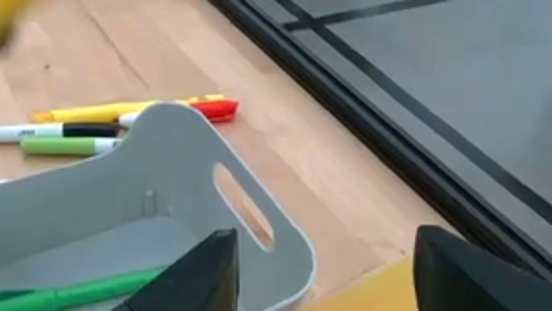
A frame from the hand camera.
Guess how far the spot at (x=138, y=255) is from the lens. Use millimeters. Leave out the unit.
329

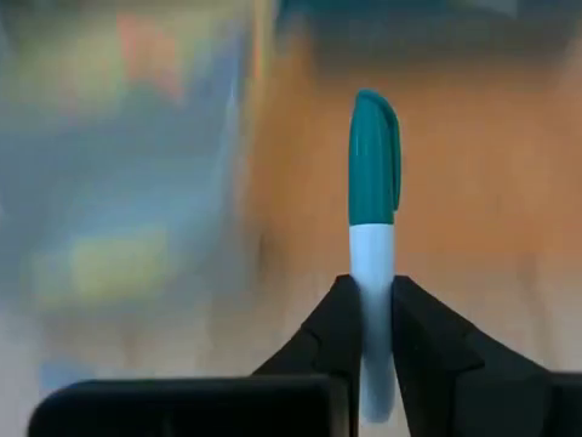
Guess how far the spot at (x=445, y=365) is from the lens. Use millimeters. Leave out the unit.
59

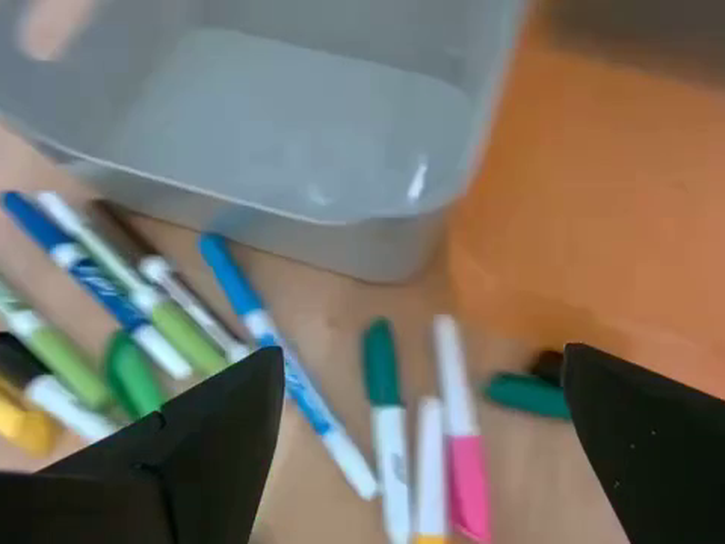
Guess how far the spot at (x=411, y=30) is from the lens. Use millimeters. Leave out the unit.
242

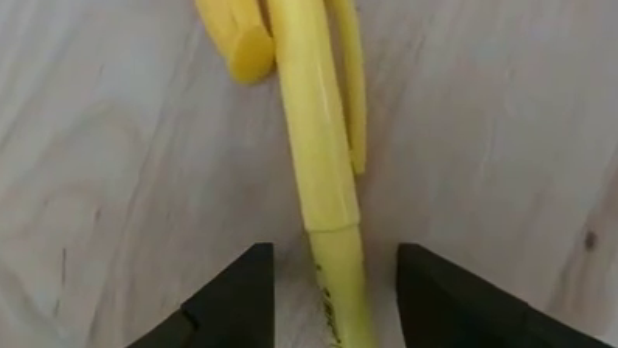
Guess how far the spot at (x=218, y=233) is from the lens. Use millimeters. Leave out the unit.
105

